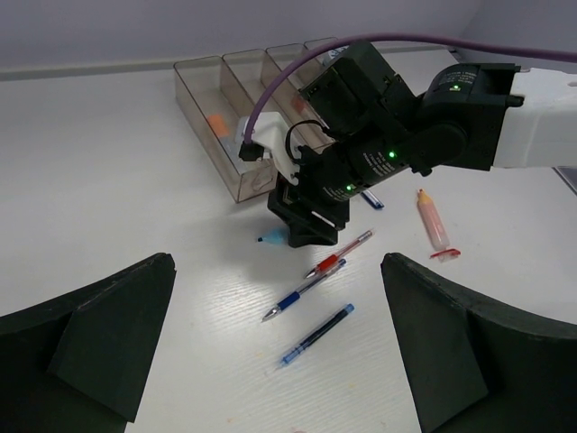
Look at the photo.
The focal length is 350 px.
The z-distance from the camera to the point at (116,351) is 10 centimeters.
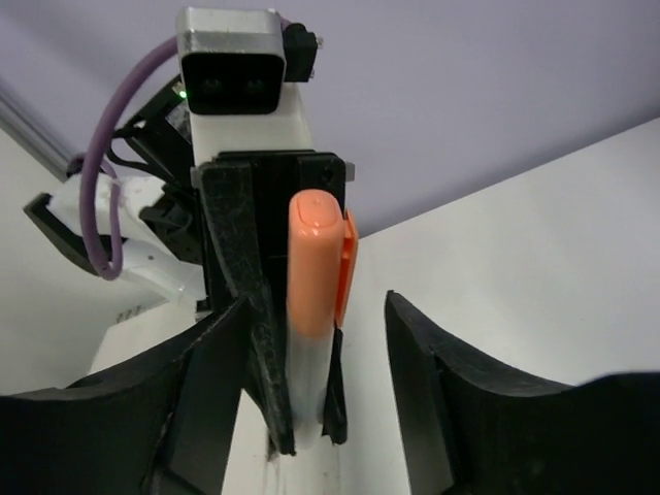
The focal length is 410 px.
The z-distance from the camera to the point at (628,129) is 68 centimeters.
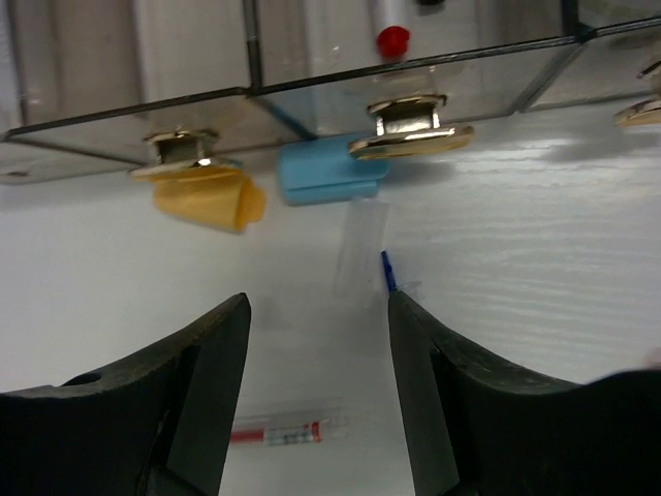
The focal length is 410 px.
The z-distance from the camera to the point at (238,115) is 13 centimeters.
